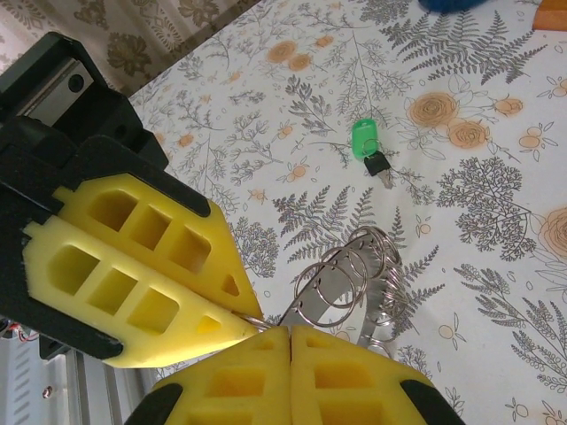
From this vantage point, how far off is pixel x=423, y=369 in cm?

approx. 21.2 cm

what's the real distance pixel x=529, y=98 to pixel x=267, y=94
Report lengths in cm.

approx. 25.4 cm

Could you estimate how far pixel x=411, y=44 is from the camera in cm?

approx. 35.1 cm

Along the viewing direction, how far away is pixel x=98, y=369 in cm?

approx. 30.3 cm

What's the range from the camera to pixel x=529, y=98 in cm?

approx. 27.2 cm

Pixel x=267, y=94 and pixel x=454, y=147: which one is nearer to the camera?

pixel x=454, y=147

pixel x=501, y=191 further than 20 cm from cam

yes

